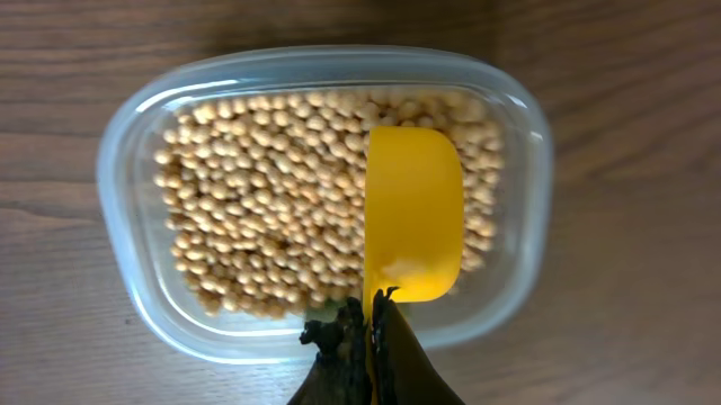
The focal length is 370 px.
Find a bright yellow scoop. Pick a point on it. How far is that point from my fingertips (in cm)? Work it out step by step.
Where the fingertips would meet: at (356, 334), depth ≈ 9.5 cm
Bright yellow scoop: at (414, 181), depth ≈ 11.3 cm
Ahead = object depth - fingertip depth = 11.3 - 9.5 = 1.8 cm
Right of the fingertips ≈ 1.8 cm
Down from the fingertips ≈ -4.1 cm
Straight-line distance = √(ahead² + right² + down²) = √(1.8² + 1.8² + (-4.1)²) = 4.8 cm
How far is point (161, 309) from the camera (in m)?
0.142
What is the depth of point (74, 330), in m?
0.221
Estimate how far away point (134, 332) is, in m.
0.225
